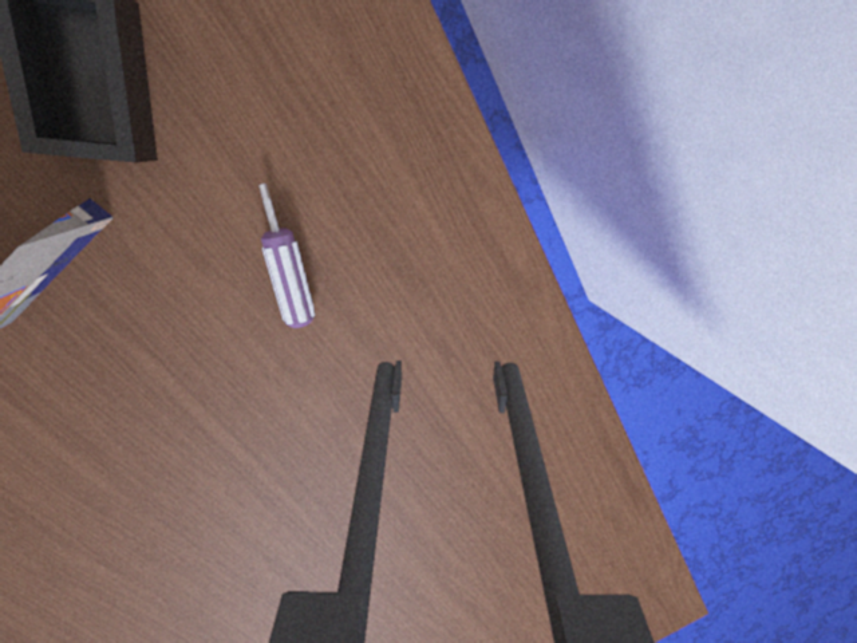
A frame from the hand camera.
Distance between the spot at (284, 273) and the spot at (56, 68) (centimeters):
17.7 cm
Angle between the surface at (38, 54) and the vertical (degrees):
0°
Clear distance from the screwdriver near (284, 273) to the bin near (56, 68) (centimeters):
6.8 cm
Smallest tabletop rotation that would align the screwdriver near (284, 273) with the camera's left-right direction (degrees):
82°
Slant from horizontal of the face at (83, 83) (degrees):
0°
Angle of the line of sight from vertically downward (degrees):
24°
